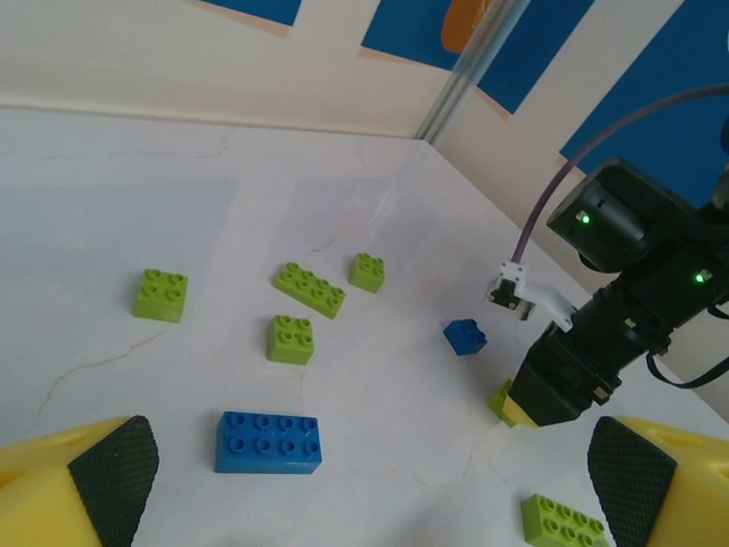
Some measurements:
To carry something from the green brick located at [499, 399] over to the long blue brick located at [268, 441], which direction in the camera image does the arm travel, right or left? Format: JSON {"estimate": "left"}
If the two objects switched spots, which would shift right in the camera's view, the long blue brick located at [268, 441] or the green brick located at [499, 399]? Format: JSON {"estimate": "the long blue brick"}
